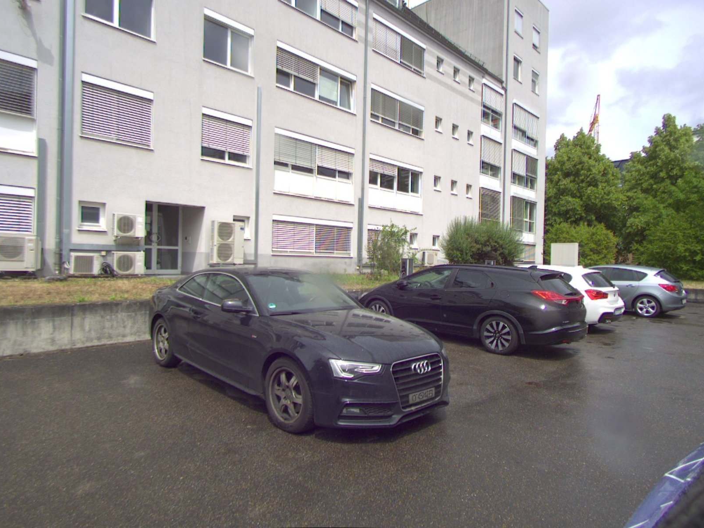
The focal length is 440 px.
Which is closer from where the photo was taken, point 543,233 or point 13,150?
point 13,150

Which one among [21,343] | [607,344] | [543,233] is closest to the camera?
[21,343]

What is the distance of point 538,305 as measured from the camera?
7098mm

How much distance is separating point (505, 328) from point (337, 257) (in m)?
11.2

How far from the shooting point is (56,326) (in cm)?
622

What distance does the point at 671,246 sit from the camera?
24807 millimetres

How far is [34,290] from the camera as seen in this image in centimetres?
749

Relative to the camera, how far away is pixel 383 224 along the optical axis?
2033 centimetres

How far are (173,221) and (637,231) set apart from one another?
38.7 m

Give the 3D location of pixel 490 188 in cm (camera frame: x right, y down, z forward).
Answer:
(864, -455, 2783)

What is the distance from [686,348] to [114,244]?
519 inches

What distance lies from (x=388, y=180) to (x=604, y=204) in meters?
25.1

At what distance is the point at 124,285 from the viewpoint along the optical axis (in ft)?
30.4

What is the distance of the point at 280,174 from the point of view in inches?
635

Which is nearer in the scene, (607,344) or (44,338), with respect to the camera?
(44,338)

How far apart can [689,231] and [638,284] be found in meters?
14.0

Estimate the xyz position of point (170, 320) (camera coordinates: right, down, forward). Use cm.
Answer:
(-236, 70, 555)

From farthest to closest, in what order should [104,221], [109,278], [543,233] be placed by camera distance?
[543,233], [104,221], [109,278]

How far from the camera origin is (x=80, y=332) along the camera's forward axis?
6483 mm

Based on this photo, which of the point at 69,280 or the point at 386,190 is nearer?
the point at 69,280

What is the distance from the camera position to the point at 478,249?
1791 centimetres

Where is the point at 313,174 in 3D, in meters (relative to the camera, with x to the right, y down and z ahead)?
(-1.54, -3.43, 17.25)

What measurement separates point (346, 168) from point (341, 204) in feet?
5.08
